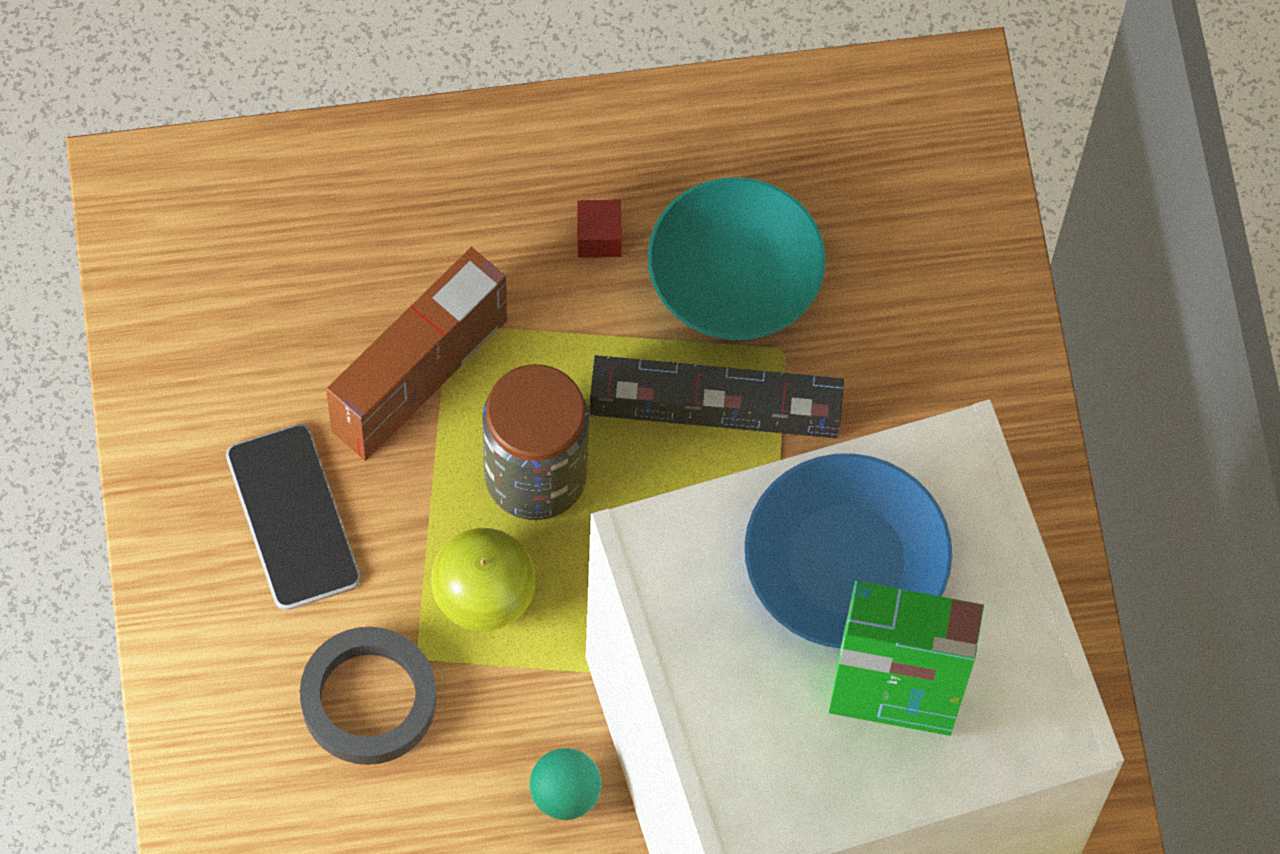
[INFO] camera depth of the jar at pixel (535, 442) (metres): 3.2
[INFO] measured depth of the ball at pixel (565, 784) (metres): 3.2
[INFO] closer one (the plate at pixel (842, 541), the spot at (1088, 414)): plate at pixel (842, 541)
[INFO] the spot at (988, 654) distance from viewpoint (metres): 3.0
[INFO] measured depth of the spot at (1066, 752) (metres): 2.9
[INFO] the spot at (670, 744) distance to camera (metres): 2.9
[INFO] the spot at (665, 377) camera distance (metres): 3.4
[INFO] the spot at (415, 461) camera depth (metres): 3.4
